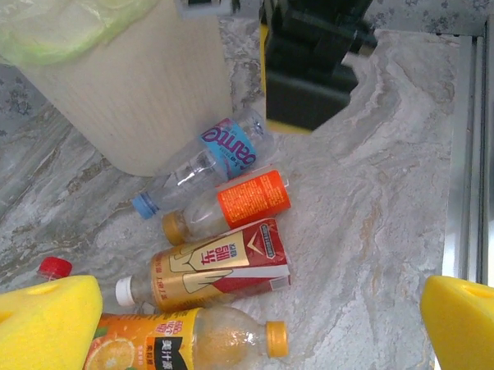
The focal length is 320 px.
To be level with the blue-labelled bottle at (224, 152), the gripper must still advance 30 cm.
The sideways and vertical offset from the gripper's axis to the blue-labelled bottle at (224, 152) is 4 cm to the left and 8 cm down.
